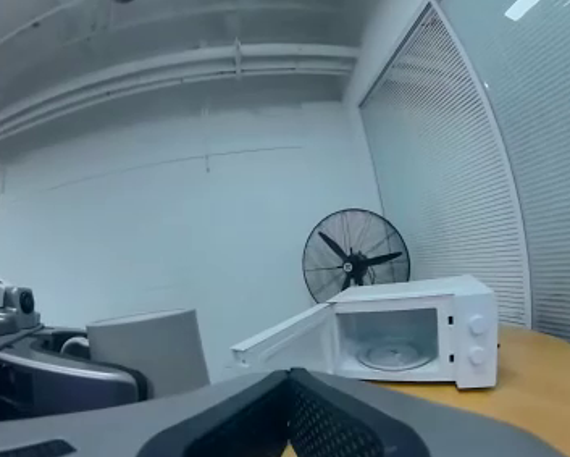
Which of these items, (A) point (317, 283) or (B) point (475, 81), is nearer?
(B) point (475, 81)

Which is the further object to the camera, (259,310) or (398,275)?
(259,310)

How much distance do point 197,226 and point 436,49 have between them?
197.5cm

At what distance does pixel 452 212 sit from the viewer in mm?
1131

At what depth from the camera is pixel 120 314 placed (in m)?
1.736

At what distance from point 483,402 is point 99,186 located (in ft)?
8.871

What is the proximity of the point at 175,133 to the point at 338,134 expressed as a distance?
1464 mm

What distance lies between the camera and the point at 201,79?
178.4 cm

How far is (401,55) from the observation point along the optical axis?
51.86 inches

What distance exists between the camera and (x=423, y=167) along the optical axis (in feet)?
4.337

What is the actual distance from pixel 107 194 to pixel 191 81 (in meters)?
1.191

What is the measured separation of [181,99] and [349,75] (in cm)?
155.0

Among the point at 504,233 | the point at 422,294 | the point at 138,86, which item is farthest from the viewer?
the point at 138,86

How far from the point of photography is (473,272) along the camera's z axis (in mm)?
1004

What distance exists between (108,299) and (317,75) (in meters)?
2.846

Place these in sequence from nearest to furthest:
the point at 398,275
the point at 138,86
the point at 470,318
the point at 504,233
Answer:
the point at 470,318, the point at 504,233, the point at 398,275, the point at 138,86

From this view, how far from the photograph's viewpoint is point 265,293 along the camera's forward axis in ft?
6.133

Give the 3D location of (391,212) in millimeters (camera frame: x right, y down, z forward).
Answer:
(784, -127, 1720)

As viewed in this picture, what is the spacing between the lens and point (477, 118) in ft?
2.935

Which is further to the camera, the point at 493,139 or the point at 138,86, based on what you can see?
the point at 138,86

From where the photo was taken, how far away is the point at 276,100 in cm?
218.6

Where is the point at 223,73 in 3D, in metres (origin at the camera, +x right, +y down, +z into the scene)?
(-0.489, -1.249, 1.786)

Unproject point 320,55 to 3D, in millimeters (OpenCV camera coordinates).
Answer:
(280, -1407, 1777)
